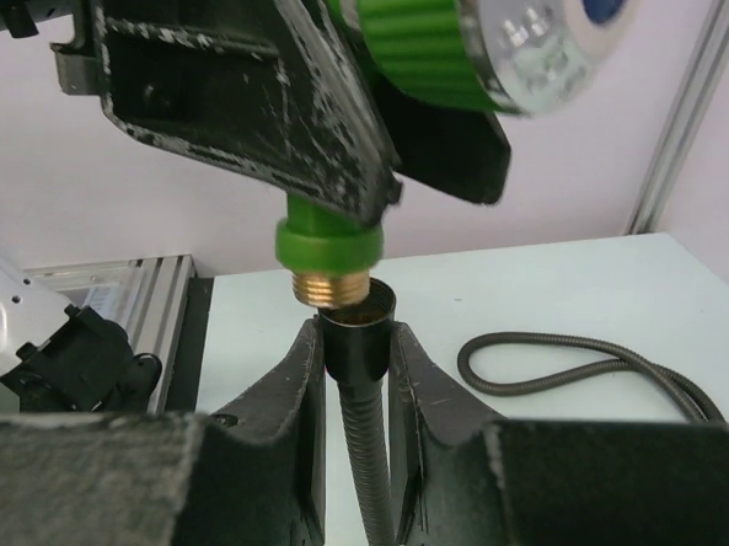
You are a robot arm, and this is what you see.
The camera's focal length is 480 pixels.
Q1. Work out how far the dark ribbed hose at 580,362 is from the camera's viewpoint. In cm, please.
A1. 54.9 cm

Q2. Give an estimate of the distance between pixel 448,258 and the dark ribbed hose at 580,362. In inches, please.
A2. 9.4 in

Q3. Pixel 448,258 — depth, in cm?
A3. 71.1 cm

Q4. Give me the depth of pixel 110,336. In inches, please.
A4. 16.3 in

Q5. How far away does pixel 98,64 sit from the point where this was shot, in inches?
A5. 4.5 in

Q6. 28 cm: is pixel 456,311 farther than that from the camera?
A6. Yes

